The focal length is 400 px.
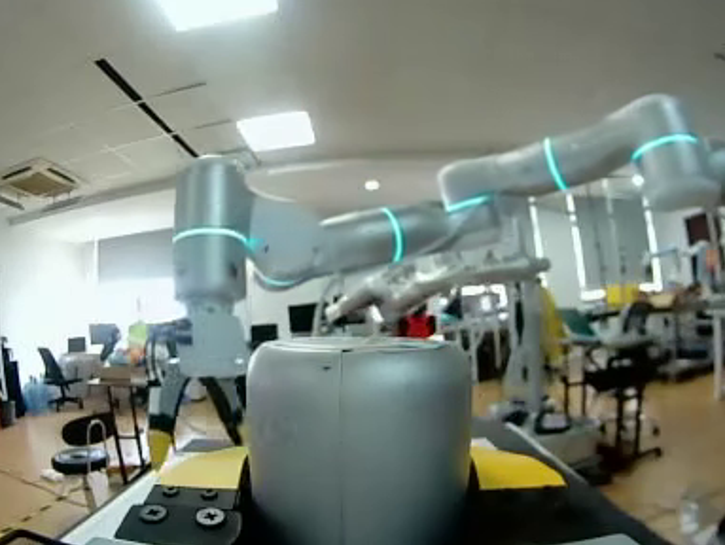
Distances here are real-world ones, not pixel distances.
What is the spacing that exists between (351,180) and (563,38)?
2.845 meters

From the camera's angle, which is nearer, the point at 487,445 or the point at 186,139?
the point at 487,445

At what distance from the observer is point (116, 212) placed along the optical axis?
4.263 m

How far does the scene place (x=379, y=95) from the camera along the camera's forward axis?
2.928 m

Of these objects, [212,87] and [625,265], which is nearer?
[212,87]

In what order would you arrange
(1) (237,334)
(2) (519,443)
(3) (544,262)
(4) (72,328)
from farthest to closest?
(4) (72,328) → (3) (544,262) → (2) (519,443) → (1) (237,334)

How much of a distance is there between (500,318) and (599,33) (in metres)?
3.354

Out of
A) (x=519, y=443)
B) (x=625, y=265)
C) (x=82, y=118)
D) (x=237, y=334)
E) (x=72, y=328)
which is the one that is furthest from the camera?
(x=72, y=328)

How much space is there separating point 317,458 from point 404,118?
358.0 centimetres

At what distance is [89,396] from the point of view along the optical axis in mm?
4145

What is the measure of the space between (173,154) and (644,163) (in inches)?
150.31

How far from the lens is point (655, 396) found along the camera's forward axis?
265.2cm

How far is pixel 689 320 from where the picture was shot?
3.524 meters

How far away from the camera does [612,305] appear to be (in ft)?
12.898

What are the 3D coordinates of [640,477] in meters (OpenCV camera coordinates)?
(1.433, 1.055, 1.498)

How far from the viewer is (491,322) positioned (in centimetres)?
454.2

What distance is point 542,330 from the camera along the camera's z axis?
2.263m

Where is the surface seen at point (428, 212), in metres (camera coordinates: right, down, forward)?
(0.114, -0.103, 0.682)

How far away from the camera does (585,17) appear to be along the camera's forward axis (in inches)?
72.85

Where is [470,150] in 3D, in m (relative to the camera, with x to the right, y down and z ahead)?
(1.182, -1.347, 4.164)

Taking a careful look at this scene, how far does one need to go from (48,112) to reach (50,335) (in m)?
3.465

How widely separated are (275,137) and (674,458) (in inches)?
151.66

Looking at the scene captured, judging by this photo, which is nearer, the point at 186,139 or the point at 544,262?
the point at 544,262
